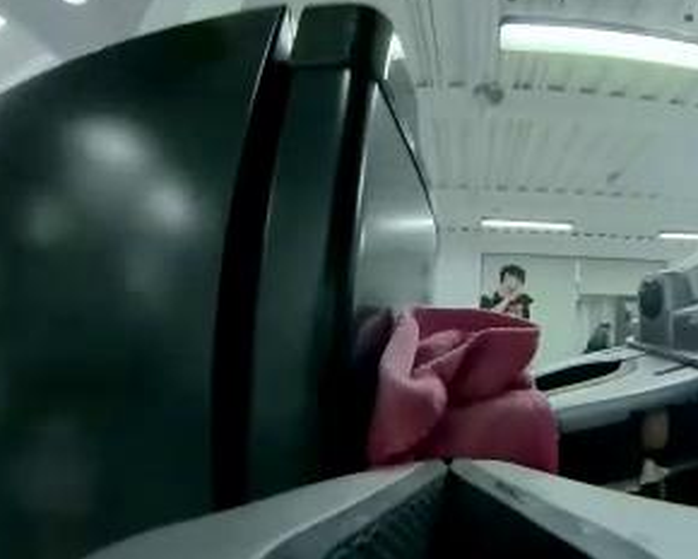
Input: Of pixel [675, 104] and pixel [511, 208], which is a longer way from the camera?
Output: pixel [511, 208]
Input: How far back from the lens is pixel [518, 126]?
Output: ~2.82 meters
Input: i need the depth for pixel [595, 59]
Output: ~1.82 meters
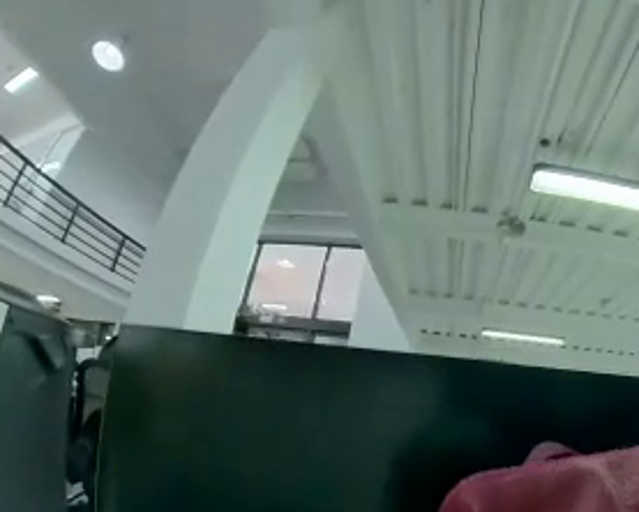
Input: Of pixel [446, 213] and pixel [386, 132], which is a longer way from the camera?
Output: pixel [446, 213]
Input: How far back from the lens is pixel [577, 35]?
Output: ~1.33 meters
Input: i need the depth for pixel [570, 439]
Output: ~0.14 meters
